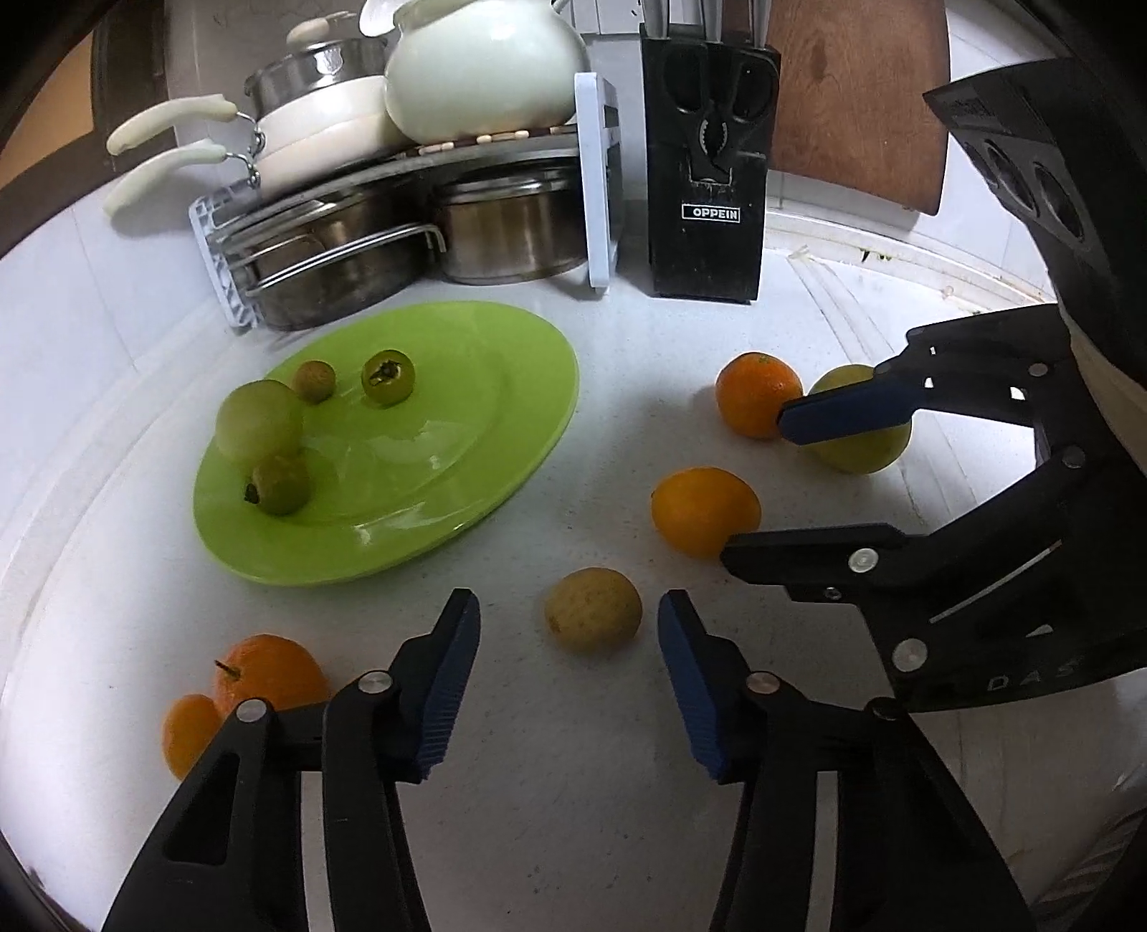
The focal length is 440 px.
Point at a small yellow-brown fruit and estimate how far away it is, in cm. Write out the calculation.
Location: (593, 610)
Endpoints: (552, 637), (635, 587)
Apparent size = sqrt((635 - 552)^2 + (637 - 587)^2) = 97 px
Actual size: about 2.8 cm
Depth = focal length * actual size / apparent size = 440 * 2.8 / 97 = 12.7 cm
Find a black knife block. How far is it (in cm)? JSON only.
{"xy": [707, 165], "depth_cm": 22.8}
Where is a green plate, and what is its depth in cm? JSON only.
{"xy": [501, 401], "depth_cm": 21.3}
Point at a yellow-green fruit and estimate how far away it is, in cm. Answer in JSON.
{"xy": [860, 445], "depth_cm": 15.2}
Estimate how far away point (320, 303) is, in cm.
32.0
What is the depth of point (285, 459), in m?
0.172
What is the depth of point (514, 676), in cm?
12.9
